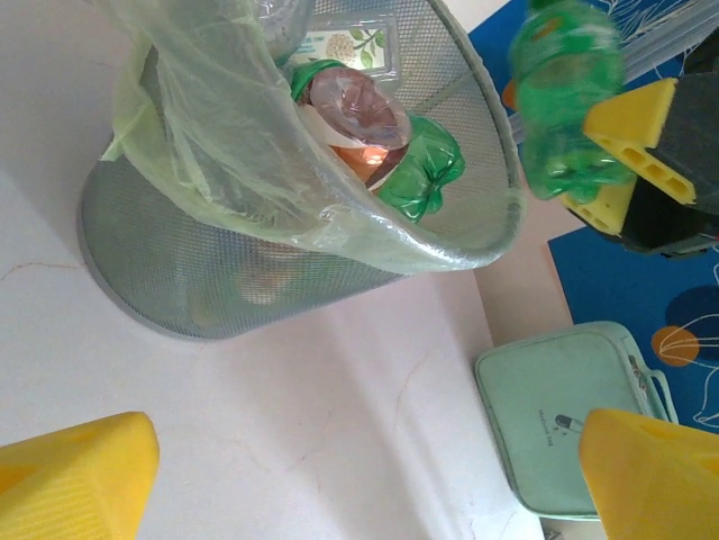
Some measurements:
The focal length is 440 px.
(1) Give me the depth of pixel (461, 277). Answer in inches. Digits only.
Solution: 32
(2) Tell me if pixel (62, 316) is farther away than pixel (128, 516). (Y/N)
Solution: Y
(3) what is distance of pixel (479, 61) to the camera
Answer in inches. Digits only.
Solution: 14
